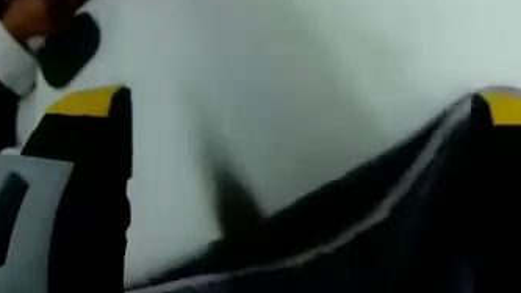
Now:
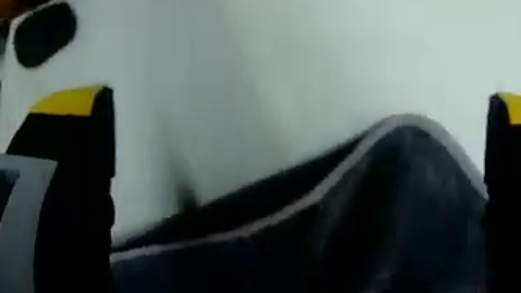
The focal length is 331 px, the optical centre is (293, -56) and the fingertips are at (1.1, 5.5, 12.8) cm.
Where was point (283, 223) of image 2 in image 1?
[348, 242]
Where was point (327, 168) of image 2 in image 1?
[402, 168]
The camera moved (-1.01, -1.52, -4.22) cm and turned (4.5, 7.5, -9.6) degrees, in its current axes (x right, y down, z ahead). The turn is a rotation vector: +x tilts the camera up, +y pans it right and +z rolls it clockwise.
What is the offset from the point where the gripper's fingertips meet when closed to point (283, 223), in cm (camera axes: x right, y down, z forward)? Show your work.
In image 1: (348, 242)
Lens distortion: too large to triangulate
Depth ≈ 13.4 cm
Right of the camera ≈ -0.5 cm
Down from the camera ≈ 15.3 cm
From the fingertips = (right, down, depth) - fingertips = (-0.5, 15.3, 13.4) - (1.1, 5.5, 12.8) = (-1.6, 9.8, 0.6) cm
Between the fingers? no
